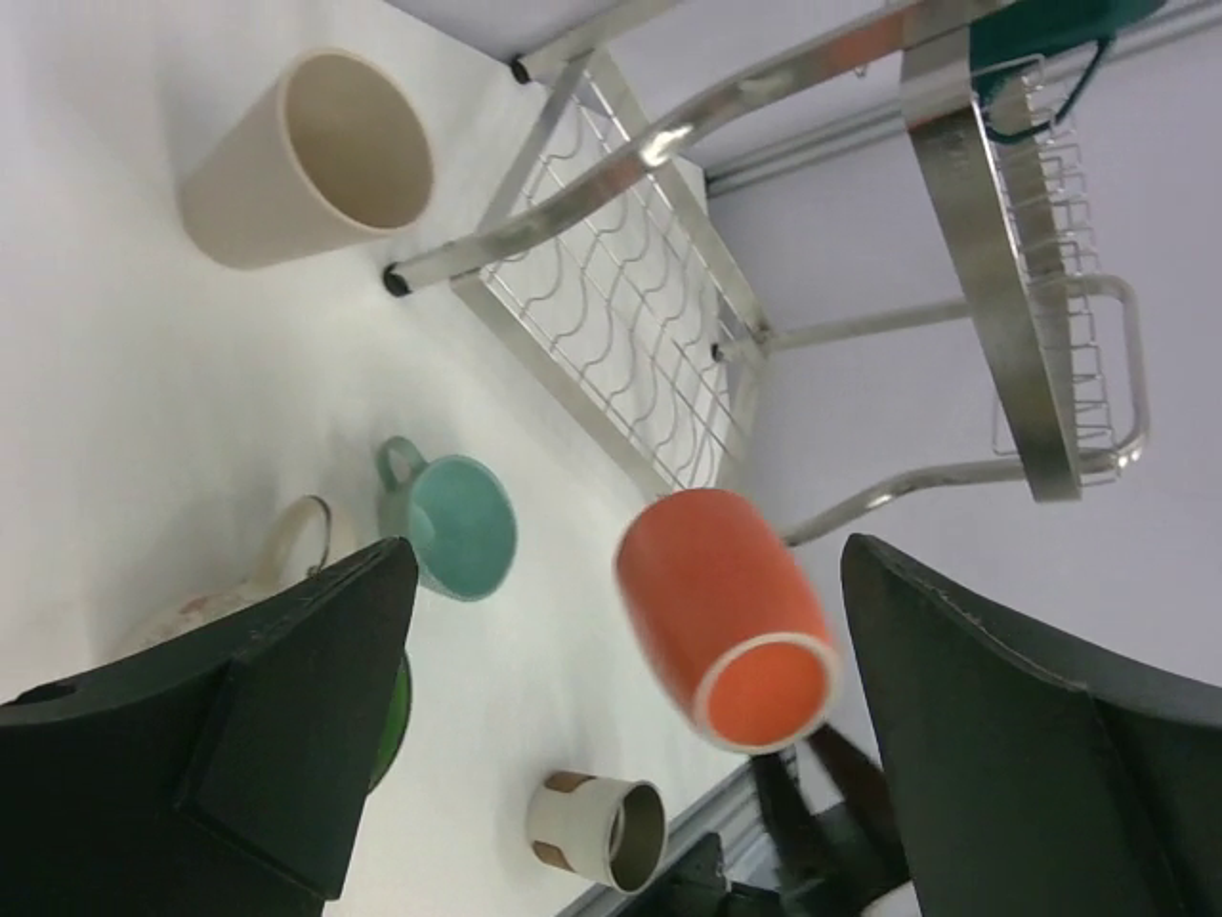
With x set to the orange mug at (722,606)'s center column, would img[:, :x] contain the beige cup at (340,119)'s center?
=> yes
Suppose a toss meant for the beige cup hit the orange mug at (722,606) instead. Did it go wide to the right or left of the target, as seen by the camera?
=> right
